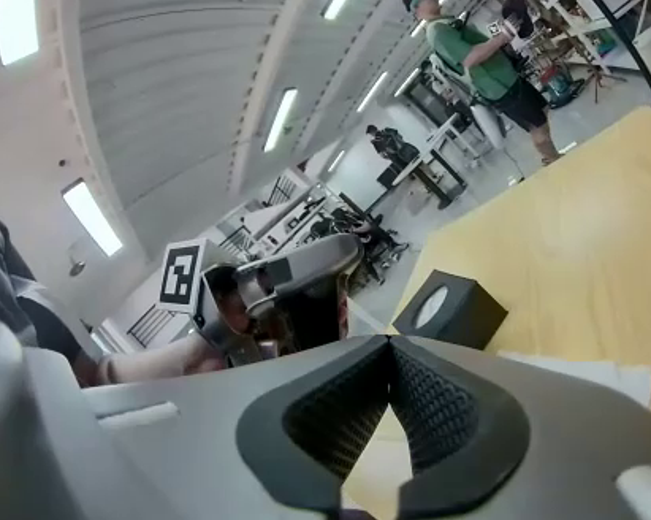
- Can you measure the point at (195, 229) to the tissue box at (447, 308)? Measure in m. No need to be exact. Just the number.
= 4.58
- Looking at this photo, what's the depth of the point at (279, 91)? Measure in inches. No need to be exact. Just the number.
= 115
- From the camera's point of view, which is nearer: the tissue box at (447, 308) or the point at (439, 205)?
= tissue box at (447, 308)
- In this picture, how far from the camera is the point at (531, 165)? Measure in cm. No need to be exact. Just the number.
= 157
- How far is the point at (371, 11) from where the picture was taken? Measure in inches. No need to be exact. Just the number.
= 95
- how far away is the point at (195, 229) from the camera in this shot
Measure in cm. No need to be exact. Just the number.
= 412
